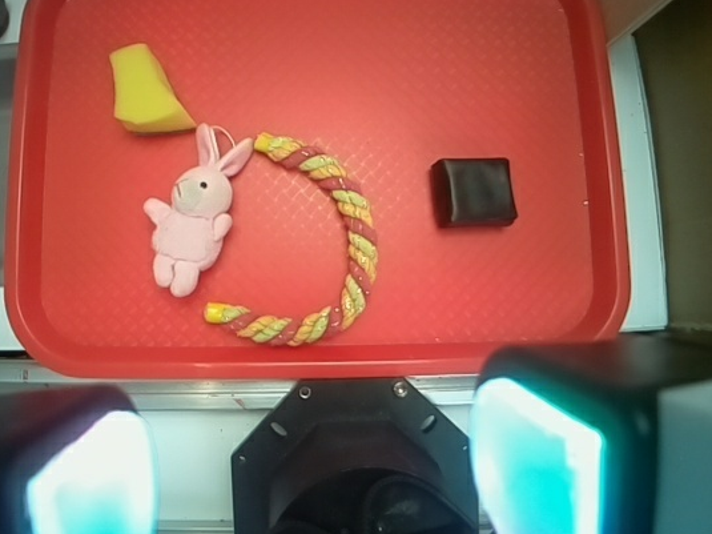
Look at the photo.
Input: Could you tell me how far apart the point at 278,245 and the point at 700,313 really are? No need to be exact.
Output: I'd say 287 mm.
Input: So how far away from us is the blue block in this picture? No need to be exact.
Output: This image doesn't seem to have a blue block in it.
Input: Please tell me the depth of the plush bunny as seen from the camera. No need to be exact.
Output: 251 mm, roughly.
Input: How far off is the black block from whoever took this picture? No need to be exact.
Output: Around 278 mm.
